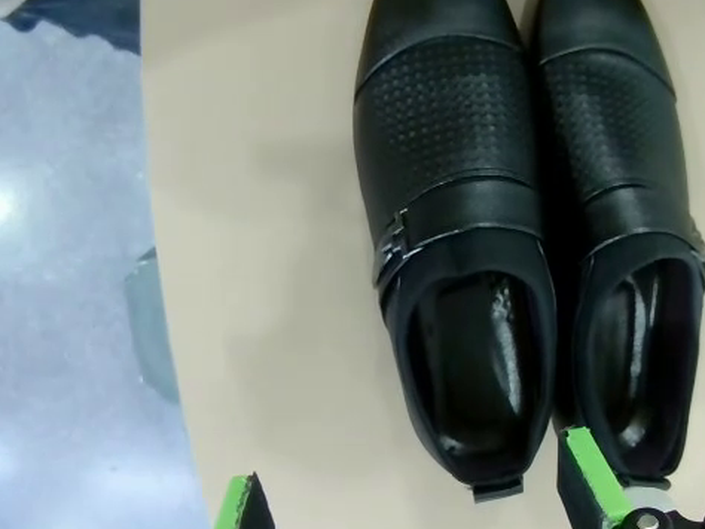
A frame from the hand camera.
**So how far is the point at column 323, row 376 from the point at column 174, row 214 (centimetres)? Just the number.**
13.2

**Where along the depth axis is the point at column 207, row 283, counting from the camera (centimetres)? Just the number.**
31.7

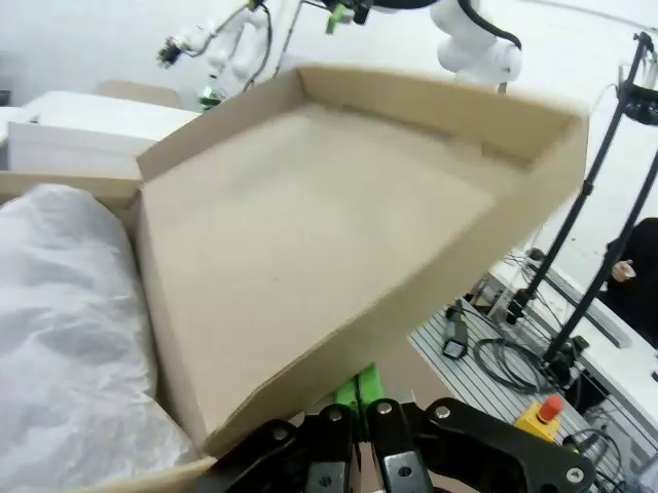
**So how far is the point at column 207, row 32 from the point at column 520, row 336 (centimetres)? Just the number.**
263.9

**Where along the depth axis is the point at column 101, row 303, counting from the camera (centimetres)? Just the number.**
23.2

